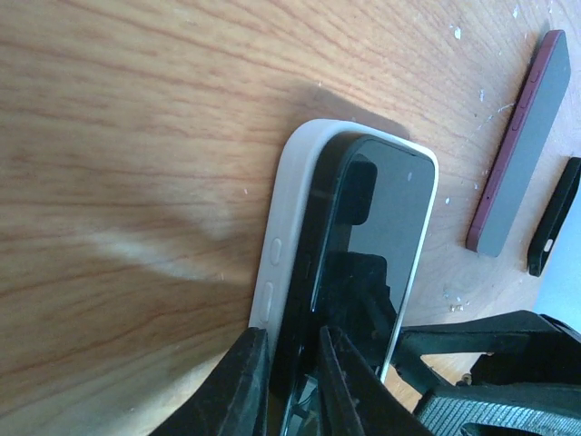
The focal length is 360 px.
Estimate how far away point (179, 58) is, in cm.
6.7
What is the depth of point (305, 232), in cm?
8.6
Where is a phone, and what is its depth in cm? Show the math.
Pixel: (536, 111)
Edges: (479, 253), (565, 35)
Span in pixels = sqrt((565 - 479)^2 + (253 - 35)^2) = 234 px
Physical span: about 14.6 cm
Depth = focal length * physical span / span in pixels = 360 * 14.6 / 234 = 22.5 cm
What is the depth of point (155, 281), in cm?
7.7
